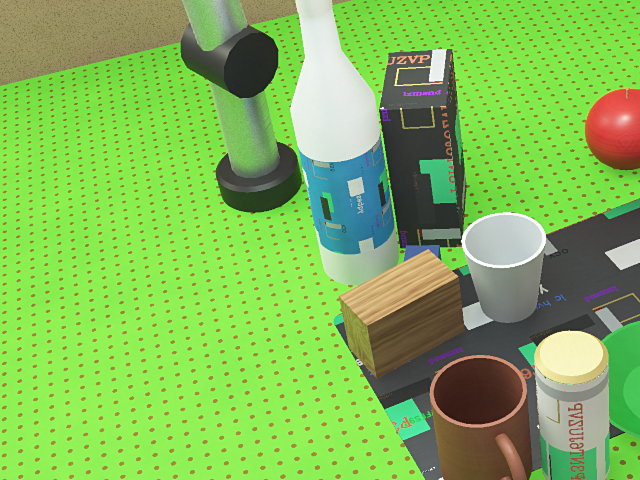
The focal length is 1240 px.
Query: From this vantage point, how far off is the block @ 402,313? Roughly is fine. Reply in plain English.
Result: Seen from the camera, the block @ 402,313 lies at a depth of 106 centimeters.
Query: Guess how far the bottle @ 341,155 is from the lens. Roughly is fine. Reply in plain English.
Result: The range from the camera to the bottle @ 341,155 is 109 centimeters.
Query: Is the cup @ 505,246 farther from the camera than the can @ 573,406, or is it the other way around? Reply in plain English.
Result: Seen from the camera, of the cup @ 505,246 and the can @ 573,406 the further one is the cup.
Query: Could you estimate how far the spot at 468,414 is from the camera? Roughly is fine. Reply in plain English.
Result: From where the picture was taken, the spot at 468,414 is about 101 centimeters away.
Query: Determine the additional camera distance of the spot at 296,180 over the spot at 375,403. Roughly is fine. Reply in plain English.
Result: Depth-wise, the spot at 296,180 exceeds the spot at 375,403 by 23 centimeters.
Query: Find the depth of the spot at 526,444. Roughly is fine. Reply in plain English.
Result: The spot at 526,444 has a depth from the camera of 96 centimeters.
